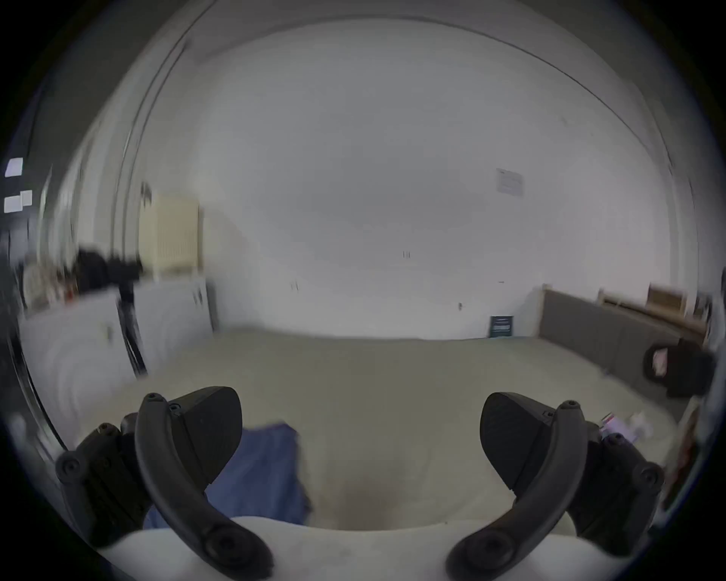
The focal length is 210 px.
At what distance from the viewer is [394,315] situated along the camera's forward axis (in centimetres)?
119.6

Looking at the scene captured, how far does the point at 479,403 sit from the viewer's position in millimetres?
562

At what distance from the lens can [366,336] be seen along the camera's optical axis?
121.2 centimetres

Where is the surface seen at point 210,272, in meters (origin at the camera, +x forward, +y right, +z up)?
(1.233, -1.051, 0.127)

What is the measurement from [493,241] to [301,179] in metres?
1.175

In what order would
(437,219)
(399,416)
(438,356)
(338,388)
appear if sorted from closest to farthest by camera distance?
(399,416) < (338,388) < (438,356) < (437,219)

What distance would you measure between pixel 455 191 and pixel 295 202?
0.921 metres

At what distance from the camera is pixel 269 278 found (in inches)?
47.65

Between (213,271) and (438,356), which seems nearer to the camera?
(438,356)

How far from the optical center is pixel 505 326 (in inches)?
45.78

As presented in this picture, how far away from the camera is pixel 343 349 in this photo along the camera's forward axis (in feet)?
3.308

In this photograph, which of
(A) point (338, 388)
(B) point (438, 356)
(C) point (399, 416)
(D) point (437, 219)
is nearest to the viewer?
(C) point (399, 416)

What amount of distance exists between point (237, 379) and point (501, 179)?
169.3 centimetres

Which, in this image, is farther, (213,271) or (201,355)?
(213,271)

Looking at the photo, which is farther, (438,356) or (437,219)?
(437,219)

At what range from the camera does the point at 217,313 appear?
4.185 feet

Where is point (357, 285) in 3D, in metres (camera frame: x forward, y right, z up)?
(1.184, -0.034, 0.035)

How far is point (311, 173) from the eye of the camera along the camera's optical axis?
1.089m

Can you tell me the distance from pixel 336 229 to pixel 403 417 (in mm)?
960

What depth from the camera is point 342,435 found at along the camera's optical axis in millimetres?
467

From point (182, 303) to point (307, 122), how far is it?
1.292 meters

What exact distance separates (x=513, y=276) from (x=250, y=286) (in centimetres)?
163.7

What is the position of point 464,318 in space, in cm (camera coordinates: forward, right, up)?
(117.7, 59.5, -16.0)
